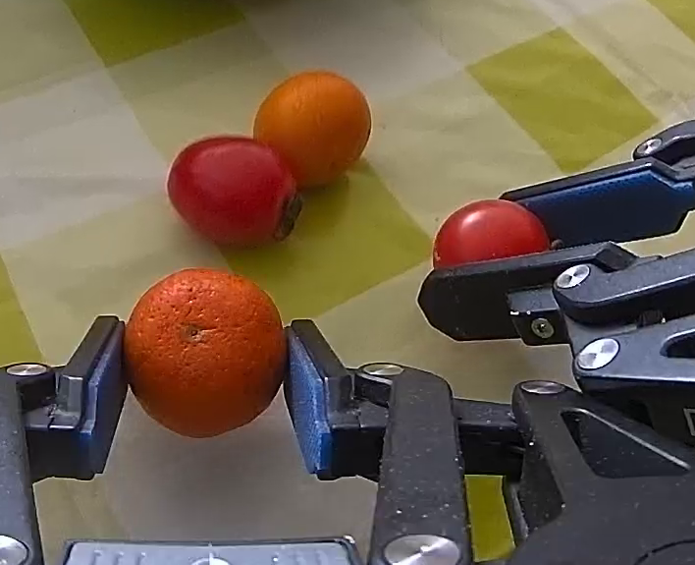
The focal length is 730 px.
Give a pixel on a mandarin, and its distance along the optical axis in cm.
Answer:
[205,352], 13.6 cm

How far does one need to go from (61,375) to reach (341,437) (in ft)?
0.148

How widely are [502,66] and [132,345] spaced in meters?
0.178

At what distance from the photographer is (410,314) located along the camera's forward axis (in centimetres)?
20.0

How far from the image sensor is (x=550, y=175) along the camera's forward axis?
23.3 cm

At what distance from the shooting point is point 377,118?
0.770 feet

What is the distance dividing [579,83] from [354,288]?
12.5cm

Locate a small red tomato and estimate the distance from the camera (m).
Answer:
[485, 232], 0.170 m

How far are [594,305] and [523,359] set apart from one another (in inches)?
2.95

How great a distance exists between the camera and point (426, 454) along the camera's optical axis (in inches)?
3.37

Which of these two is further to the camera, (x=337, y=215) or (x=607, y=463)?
(x=337, y=215)

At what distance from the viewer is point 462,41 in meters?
0.260

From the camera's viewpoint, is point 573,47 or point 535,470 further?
point 573,47

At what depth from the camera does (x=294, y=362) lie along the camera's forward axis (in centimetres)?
13.8

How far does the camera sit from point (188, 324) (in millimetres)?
137

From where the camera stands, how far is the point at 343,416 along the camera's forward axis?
4.36 inches

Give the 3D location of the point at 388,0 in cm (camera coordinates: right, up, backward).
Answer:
(1.8, 10.7, -26.7)

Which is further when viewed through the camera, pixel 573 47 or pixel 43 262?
pixel 573 47

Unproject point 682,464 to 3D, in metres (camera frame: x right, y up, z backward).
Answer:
(0.044, -0.024, -0.086)

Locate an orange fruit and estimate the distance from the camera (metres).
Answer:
[313,129], 0.199 metres
